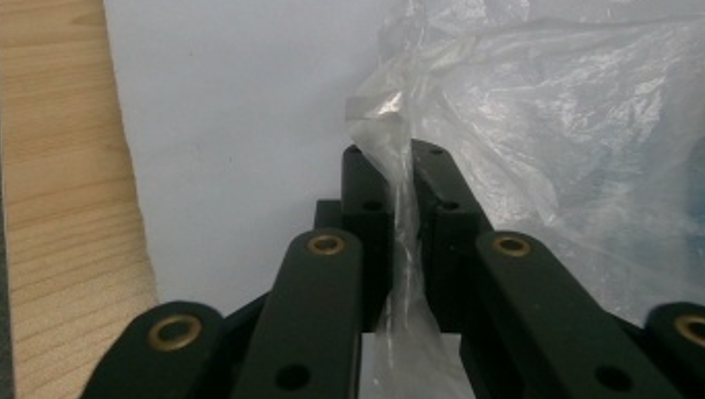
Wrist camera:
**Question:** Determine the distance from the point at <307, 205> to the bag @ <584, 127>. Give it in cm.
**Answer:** approximately 10.2 cm

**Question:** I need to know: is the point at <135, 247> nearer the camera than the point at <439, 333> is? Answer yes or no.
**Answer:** no

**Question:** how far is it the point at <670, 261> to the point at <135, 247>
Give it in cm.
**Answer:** approximately 17.0 cm

